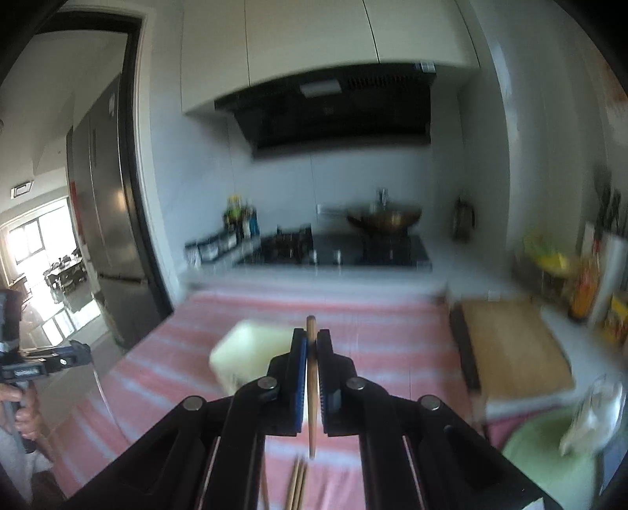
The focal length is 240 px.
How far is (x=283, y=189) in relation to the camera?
49.56 inches

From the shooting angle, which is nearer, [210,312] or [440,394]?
[440,394]

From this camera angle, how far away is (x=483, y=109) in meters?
0.56

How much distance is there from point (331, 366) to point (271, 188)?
4.287 feet

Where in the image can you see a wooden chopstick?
[311,388]

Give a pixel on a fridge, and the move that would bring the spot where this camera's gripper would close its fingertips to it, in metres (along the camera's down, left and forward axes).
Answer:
(105, 220), offset (-0.312, 1.111, 0.808)

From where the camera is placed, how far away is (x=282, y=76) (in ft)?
2.26

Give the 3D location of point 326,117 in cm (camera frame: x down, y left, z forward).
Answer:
(-67.5, -7.2, 90.7)

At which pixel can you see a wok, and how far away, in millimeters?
(385, 220), 803 millimeters

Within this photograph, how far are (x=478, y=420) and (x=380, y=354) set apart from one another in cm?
27.0

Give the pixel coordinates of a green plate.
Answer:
[550,463]

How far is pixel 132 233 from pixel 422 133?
1379 mm

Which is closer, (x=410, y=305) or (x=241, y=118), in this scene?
(x=410, y=305)

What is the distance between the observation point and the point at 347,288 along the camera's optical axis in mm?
709

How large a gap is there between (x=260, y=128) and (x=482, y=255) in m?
1.14

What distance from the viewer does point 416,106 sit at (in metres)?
0.76

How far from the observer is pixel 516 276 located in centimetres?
57.8

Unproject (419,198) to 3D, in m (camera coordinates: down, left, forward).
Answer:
(-0.360, -0.542, 1.068)

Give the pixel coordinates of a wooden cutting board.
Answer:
(514, 349)

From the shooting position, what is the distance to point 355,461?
0.917 feet

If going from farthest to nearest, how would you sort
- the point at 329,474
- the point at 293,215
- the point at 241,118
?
the point at 293,215
the point at 241,118
the point at 329,474

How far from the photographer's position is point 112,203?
0.86 m
